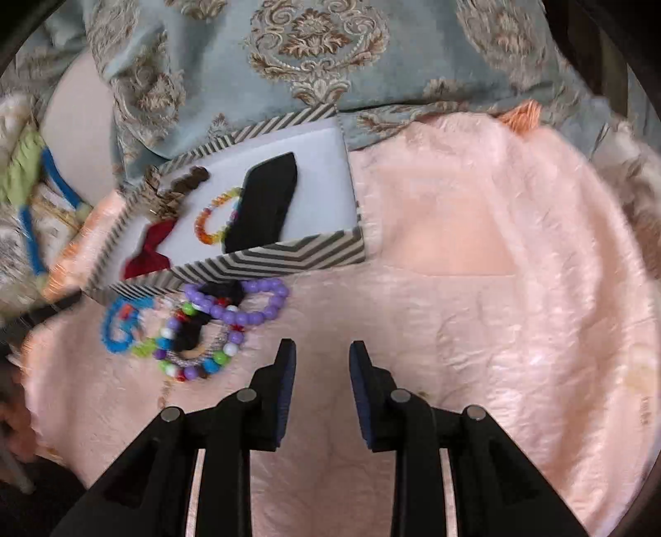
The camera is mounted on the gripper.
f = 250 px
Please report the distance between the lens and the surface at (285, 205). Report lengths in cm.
21.4 cm
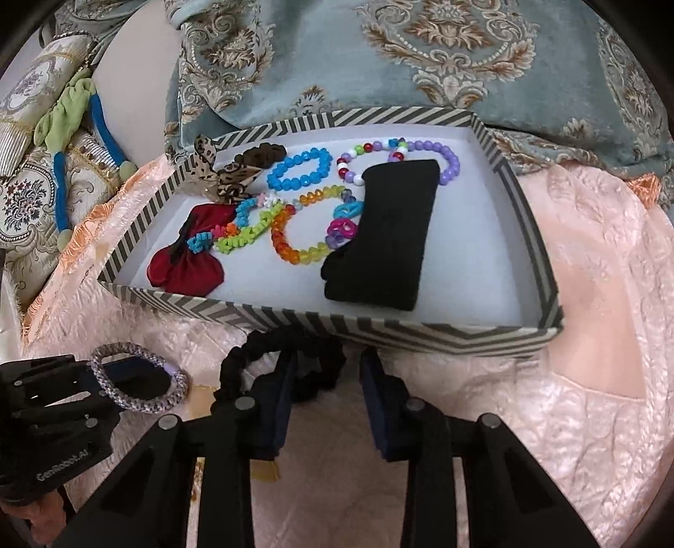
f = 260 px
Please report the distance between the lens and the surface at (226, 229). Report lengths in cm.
19.0 cm
